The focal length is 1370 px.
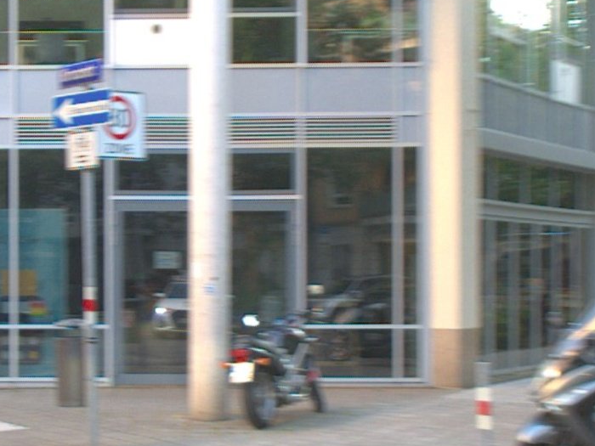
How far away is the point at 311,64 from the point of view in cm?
1987

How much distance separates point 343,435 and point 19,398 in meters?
4.91

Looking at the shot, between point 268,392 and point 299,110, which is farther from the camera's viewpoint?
point 299,110

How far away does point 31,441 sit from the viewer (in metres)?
13.1

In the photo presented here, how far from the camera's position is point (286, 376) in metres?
14.0

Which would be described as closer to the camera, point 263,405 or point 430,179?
point 263,405

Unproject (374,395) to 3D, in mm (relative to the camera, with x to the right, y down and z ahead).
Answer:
(950, 2055, 17345)

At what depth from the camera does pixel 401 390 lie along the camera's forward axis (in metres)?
17.8

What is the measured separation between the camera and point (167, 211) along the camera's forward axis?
17862 mm

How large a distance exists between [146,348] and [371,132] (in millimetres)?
3972

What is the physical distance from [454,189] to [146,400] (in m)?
4.80

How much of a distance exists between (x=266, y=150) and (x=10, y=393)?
14.7ft

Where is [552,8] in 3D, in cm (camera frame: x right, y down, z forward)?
(389, -315, 2189)

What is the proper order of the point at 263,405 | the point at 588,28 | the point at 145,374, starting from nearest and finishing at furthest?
the point at 263,405, the point at 145,374, the point at 588,28

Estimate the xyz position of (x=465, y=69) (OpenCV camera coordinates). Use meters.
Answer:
(2.14, -1.88, 18.15)

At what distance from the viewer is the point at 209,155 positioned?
47.3 ft

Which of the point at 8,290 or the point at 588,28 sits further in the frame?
the point at 588,28

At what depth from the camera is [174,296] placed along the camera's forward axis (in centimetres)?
1787

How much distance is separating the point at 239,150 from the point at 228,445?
230 inches

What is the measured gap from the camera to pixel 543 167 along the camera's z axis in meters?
21.3

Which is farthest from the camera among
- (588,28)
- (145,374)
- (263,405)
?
(588,28)

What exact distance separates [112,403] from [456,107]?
18.9 feet

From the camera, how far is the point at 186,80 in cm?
1800
